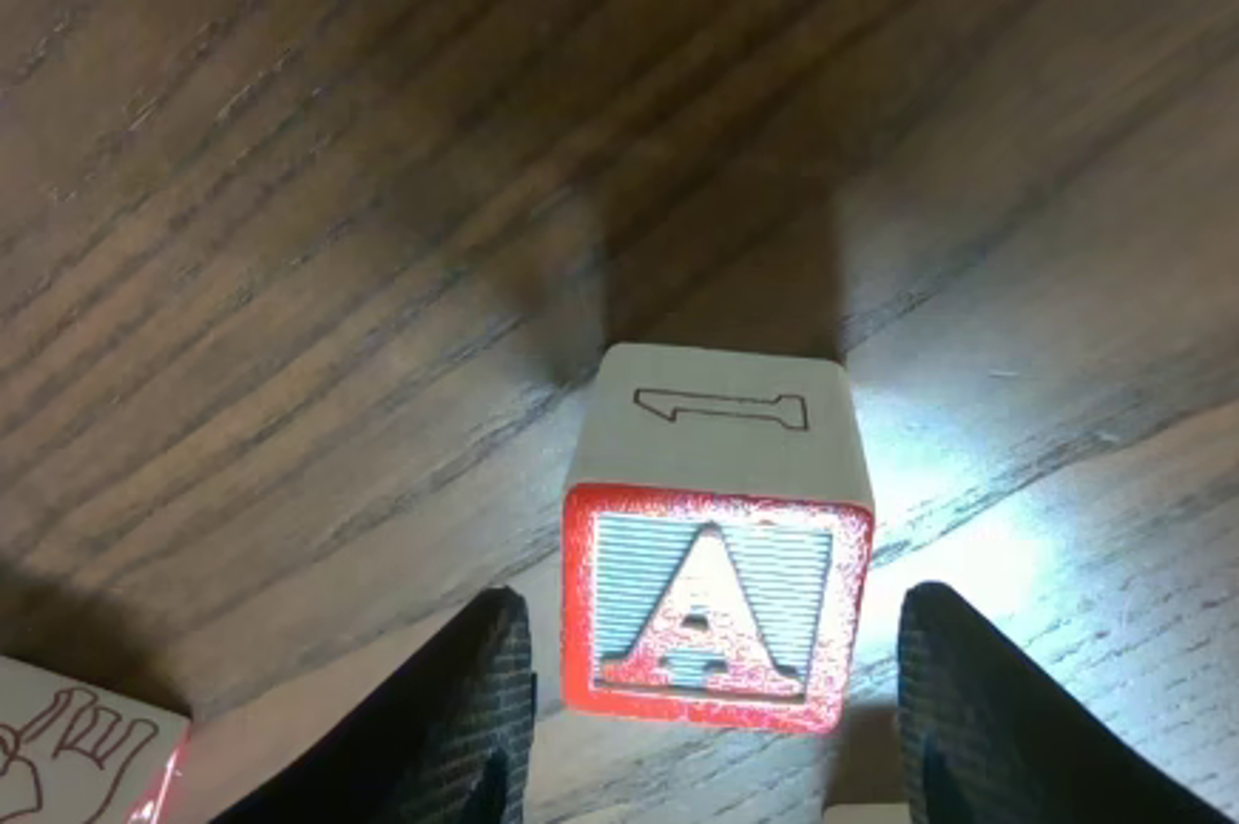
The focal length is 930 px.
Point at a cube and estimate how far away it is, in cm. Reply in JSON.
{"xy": [717, 510], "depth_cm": 8.7}
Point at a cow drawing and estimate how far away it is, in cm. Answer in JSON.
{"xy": [21, 779], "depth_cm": 12.3}
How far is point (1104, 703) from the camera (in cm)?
13.4
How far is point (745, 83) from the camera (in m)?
0.100
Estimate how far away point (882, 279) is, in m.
0.109
